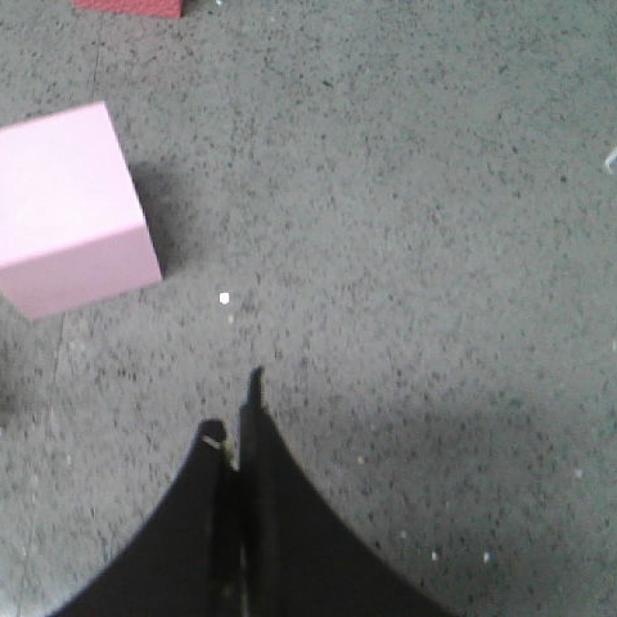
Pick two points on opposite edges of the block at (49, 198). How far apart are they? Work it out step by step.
Physical size ~ 8.0 cm
Edges: (27, 122), (81, 305)
Apparent size = sqrt((81 - 27)**2 + (305 - 122)**2) = 191 px
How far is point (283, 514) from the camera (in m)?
0.081
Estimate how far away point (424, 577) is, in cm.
24.6
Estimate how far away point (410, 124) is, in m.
0.327
